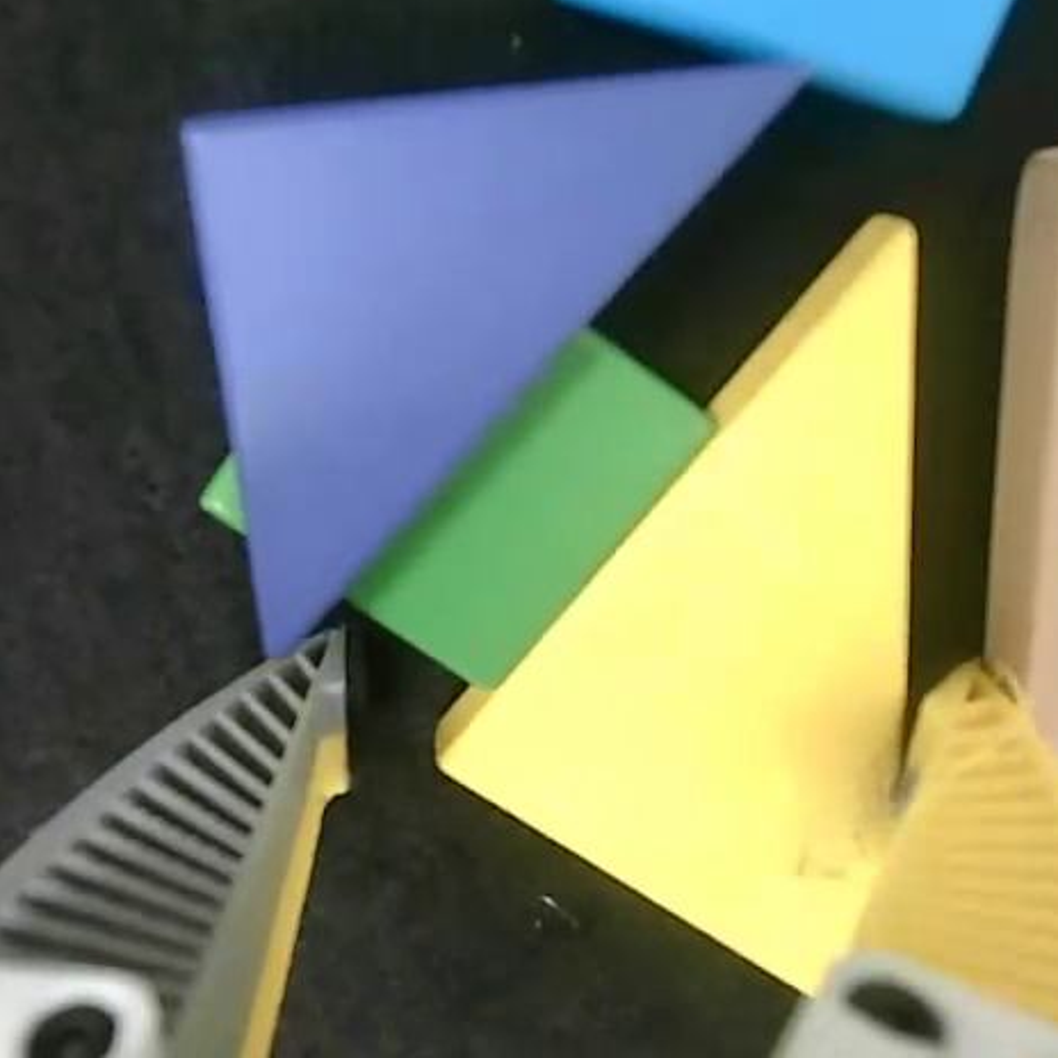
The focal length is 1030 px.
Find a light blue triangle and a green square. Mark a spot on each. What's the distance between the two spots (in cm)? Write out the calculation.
Light blue triangle: pixel (796, 10), depth ≈ 8.0 cm
Green square: pixel (511, 511), depth ≈ 9.7 cm
Gap across the image ≈ 4.4 cm
Depth gap = 9.7 − 8.0 = 1.7 cm
Total distance = √(gap across the image² + depth gap²) = √(4.4² + 1.7²) = 4.7 cm
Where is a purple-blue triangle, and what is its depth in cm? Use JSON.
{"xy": [436, 308], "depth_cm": 8.2}
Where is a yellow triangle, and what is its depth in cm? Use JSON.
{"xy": [728, 625], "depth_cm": 10.5}
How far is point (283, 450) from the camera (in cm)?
8.6
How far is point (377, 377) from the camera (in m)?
0.084
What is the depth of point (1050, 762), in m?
0.098
